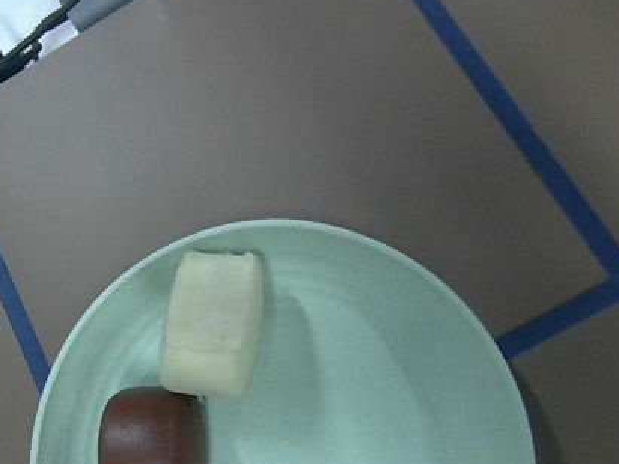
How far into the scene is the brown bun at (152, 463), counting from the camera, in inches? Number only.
10.5
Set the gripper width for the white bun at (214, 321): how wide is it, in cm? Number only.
3.8
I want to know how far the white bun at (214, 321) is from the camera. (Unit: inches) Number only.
10.5
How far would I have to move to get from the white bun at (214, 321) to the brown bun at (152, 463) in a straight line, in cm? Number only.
5.9
